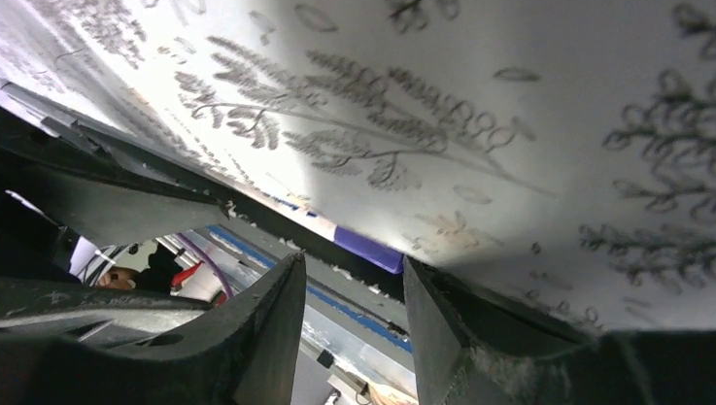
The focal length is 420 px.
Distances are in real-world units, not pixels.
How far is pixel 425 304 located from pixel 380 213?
25 millimetres

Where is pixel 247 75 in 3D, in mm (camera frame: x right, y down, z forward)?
(-23, -26, 86)

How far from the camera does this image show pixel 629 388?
32 mm

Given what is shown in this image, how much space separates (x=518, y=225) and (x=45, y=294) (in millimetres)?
157

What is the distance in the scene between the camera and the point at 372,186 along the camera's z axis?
92mm

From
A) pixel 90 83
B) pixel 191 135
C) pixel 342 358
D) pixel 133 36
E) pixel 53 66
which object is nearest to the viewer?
pixel 133 36

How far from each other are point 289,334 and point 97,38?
10.7 centimetres

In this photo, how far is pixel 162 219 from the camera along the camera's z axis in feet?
0.643

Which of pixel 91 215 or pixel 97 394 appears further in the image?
pixel 91 215

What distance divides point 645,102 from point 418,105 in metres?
0.028

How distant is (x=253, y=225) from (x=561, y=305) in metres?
0.159

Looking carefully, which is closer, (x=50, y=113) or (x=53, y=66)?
(x=53, y=66)

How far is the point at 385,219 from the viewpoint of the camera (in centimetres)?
10.2

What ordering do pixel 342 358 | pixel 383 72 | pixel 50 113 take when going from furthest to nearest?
pixel 342 358
pixel 50 113
pixel 383 72

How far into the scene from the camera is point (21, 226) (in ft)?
0.638

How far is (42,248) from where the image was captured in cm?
19.9

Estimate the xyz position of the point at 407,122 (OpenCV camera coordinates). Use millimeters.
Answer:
(8, -12, 66)

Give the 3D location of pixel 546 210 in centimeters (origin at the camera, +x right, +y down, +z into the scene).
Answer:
(2.8, 0.1, 6.1)

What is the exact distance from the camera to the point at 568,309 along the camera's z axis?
0.081m

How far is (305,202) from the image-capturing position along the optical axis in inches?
5.13

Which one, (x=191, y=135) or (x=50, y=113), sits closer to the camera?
(x=191, y=135)

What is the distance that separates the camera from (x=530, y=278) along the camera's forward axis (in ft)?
0.265

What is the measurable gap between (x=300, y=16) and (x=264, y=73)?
0.89 inches
